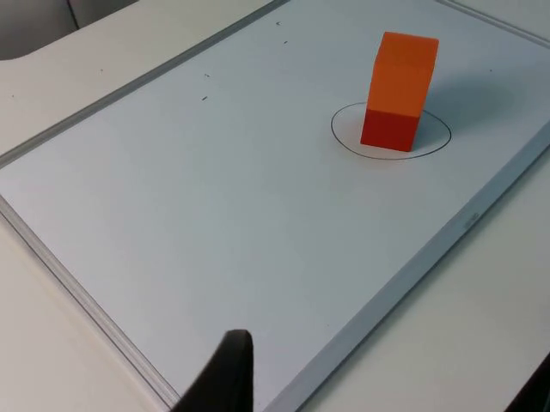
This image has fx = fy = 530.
- The orange cube or the circle: which one is nearer the camera?
- The nearer one is the orange cube.
- How wide must the gripper open to fit around the orange cube? (Unit: meters)
- About 0.049 m.
- Give me a length estimate for the orange cube. (Unit: meters)
- Roughly 0.106 m.
